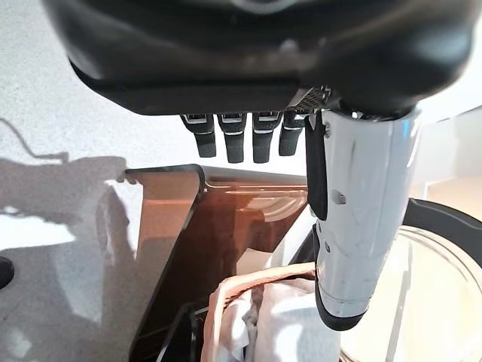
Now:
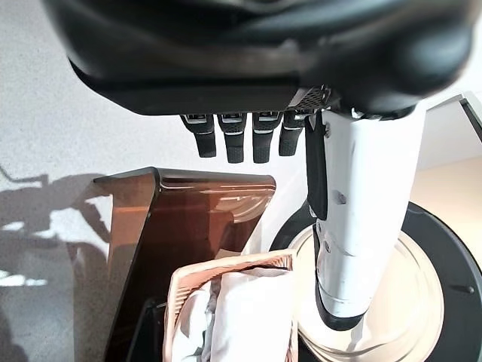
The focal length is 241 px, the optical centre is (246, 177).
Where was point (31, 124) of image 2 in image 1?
[66, 110]
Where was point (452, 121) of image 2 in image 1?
out of view
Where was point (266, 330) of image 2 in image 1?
[315, 351]
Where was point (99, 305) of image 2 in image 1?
[127, 297]
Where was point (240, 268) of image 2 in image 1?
[281, 278]
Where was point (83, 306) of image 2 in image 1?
[111, 298]
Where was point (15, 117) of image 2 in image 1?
[51, 102]
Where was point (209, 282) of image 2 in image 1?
[249, 291]
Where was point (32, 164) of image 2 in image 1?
[67, 151]
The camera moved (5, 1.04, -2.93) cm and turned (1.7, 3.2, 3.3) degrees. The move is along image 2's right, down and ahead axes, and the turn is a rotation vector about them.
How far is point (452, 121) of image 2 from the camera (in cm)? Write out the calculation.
Match in image 1: out of view, so can't triangulate
Estimated depth: about 124.4 cm
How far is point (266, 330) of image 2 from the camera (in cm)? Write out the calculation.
Match in image 1: (315, 351)
Lens distortion: small
Corrected for the turn = (315, 351) rotated by (-1.7, -3.2, -3.3) degrees = (312, 355)
Shift in x = 312 - 266 = 46 px
Pixels from centre = 312 - 246 = 66 px
Depth = (focal length * move right - pixels from centre * move ahead) / shift = (241 * 5 - 66 * (-2.93)) / 46 = (1205 - (-193.38)) / 46 = 1398.38 / 46 = 30.4 cm
